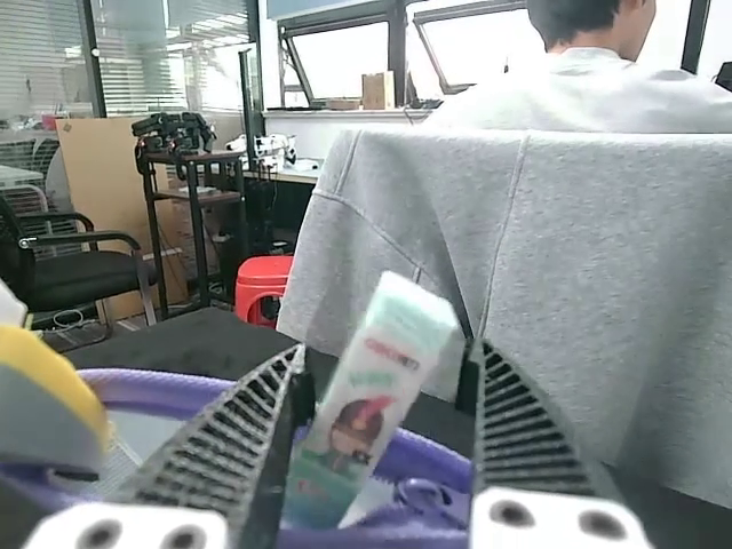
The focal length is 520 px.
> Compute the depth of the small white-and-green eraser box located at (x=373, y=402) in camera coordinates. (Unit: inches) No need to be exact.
Roughly 5 inches.
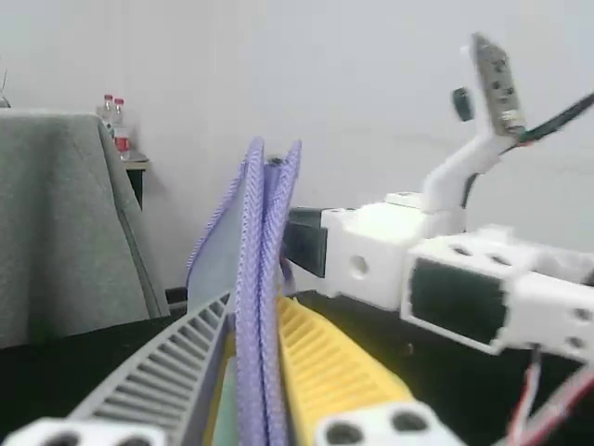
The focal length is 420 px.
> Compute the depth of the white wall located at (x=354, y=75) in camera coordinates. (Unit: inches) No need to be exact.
Roughly 42 inches.
